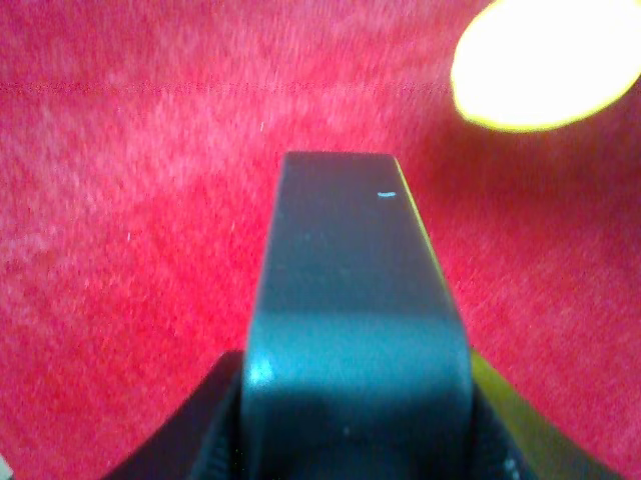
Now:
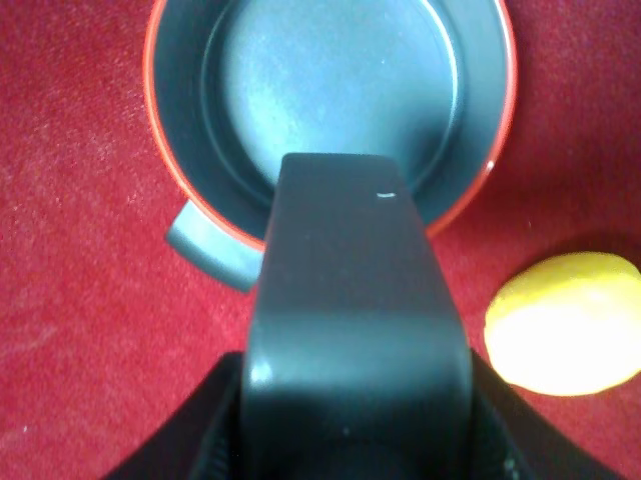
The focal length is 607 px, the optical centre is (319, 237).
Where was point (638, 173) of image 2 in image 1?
out of view
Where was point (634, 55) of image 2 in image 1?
out of view
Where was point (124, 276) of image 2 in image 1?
out of view
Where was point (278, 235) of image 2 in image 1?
moved
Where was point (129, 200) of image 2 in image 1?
out of view
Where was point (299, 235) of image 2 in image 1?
moved
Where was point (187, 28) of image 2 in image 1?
out of view
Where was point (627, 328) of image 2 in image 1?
[607, 43]
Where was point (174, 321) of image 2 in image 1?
[116, 46]
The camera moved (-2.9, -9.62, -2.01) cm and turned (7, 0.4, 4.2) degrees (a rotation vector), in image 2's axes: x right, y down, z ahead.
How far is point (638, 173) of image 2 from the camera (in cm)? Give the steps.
Same point in image 1: out of view, so can't triangulate
Estimated depth ≈ 31.5 cm
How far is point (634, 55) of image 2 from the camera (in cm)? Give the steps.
Same point in image 1: out of view, so can't triangulate
Estimated depth ≈ 30.6 cm
